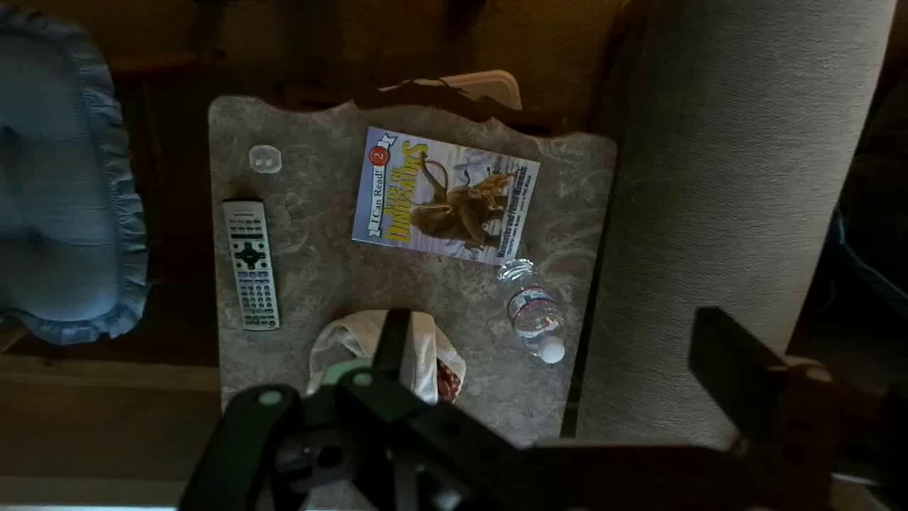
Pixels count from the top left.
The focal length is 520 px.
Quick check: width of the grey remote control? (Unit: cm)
Roughly 5.1 cm.

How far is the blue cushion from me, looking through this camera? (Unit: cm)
77.7 cm.

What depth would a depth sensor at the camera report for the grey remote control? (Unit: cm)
Roughly 69.8 cm.

